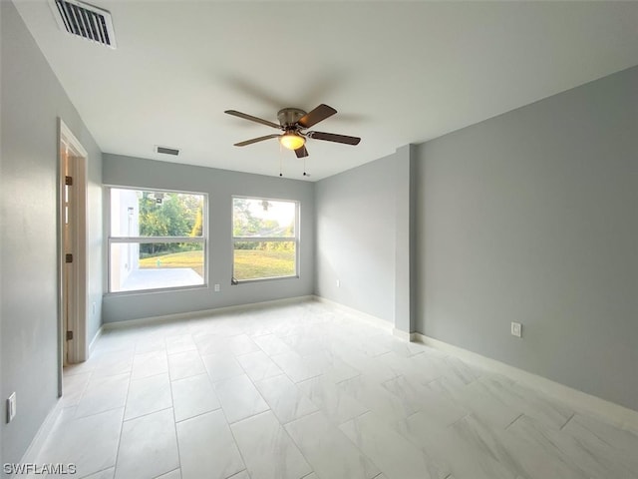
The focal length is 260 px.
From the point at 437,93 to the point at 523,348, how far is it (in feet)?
7.84

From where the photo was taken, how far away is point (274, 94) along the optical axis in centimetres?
215

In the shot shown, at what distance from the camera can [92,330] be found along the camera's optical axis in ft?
10.1

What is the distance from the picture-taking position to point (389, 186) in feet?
12.3

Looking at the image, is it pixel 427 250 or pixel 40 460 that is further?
pixel 427 250

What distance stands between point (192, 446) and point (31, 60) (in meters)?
2.55

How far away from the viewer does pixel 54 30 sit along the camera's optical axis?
151 centimetres

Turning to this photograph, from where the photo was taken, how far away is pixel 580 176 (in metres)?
2.04

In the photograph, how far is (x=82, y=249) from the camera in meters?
2.73

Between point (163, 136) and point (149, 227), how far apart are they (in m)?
1.59

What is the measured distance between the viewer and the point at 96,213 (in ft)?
10.8

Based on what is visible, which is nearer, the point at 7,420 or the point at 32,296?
the point at 7,420

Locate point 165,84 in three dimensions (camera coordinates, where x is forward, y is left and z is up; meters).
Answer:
(2.04, 1.21, 1.23)

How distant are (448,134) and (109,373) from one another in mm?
4317

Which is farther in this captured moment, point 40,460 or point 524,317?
point 524,317

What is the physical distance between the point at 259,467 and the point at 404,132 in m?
3.20

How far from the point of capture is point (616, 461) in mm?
1510

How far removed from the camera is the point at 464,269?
9.27 feet

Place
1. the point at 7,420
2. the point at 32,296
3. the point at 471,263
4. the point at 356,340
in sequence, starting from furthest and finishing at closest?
the point at 356,340, the point at 471,263, the point at 32,296, the point at 7,420

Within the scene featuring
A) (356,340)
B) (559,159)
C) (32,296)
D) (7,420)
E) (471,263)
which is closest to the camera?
(7,420)

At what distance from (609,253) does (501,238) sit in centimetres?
72

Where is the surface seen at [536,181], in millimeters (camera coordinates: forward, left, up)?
(2277, -1928, 516)

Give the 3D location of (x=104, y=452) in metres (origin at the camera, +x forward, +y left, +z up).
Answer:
(1.55, 1.29, -1.28)
